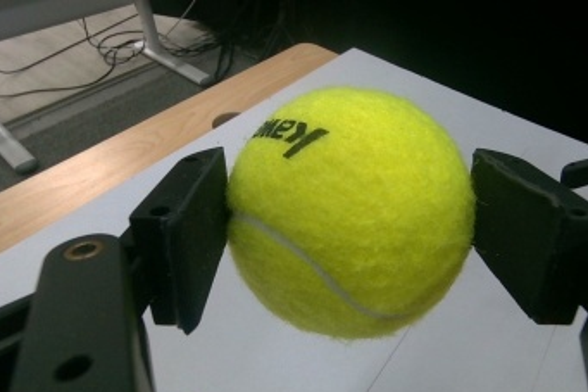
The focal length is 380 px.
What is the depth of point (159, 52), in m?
1.862
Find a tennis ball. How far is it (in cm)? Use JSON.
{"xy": [350, 194], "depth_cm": 6.7}
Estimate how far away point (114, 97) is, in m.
1.660
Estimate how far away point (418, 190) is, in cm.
7.0
